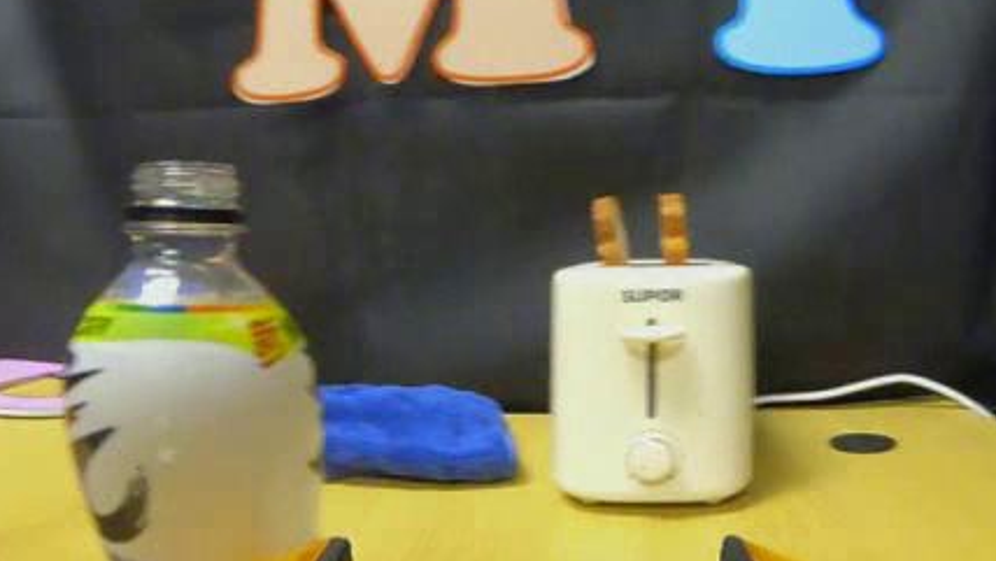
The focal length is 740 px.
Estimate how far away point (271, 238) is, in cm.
79.4
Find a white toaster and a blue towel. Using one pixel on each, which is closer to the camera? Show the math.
White toaster: pixel (648, 320), depth ≈ 47.2 cm
Blue towel: pixel (399, 429), depth ≈ 54.6 cm
Comparison: 47.2 < 54.6
Closer to the camera: white toaster
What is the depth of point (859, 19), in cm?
70.5
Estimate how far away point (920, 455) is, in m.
0.54
